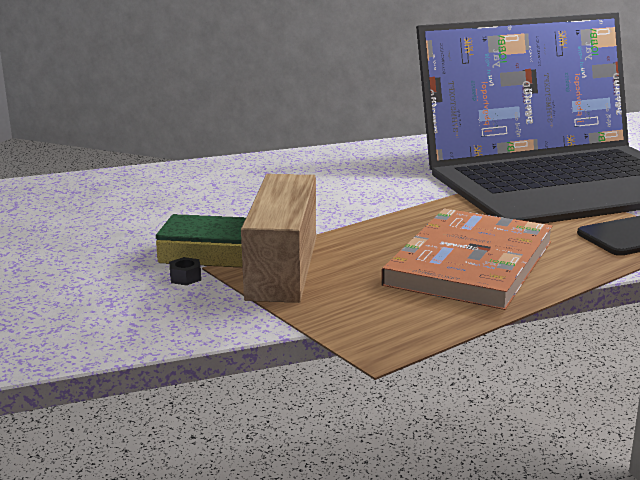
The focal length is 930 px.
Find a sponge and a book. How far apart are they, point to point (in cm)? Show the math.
Sponge: at (201, 240), depth ≈ 100.5 cm
Book: at (469, 258), depth ≈ 98.1 cm
Offset across the image ≈ 28.6 cm
Depth offset = 100.5 − 98.1 = 2.4 cm
Distance = √(offset across the image² + depth offset²) = √(28.6² + 2.4²) = 28.7 cm
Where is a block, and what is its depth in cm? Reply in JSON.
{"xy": [279, 238], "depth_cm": 90.7}
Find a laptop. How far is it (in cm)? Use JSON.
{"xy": [530, 116], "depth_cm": 133.3}
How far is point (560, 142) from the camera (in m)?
1.35
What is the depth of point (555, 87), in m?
1.34
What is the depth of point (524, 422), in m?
2.13
